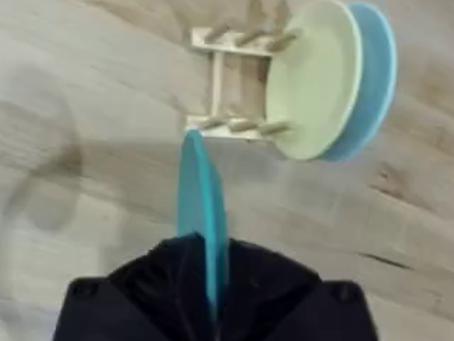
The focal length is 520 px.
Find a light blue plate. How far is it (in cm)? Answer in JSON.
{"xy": [380, 49], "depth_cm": 34.1}
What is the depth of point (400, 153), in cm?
47.7
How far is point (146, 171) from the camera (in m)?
0.416
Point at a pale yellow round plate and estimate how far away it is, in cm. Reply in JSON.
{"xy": [316, 69], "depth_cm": 37.2}
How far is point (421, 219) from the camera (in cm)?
49.0
